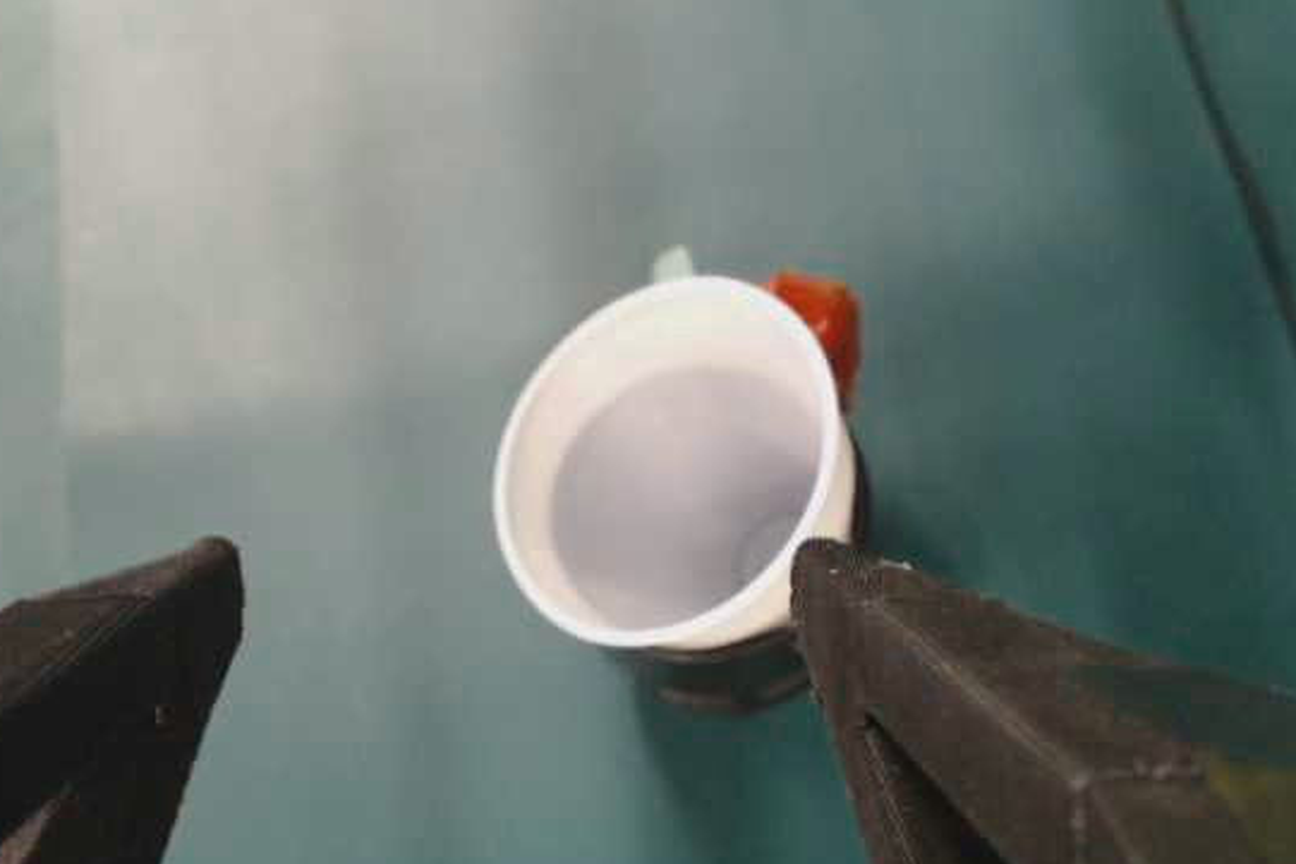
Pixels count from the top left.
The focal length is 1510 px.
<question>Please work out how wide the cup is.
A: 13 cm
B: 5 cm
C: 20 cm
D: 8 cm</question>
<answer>D</answer>
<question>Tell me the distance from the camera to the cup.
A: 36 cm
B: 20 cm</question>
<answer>A</answer>
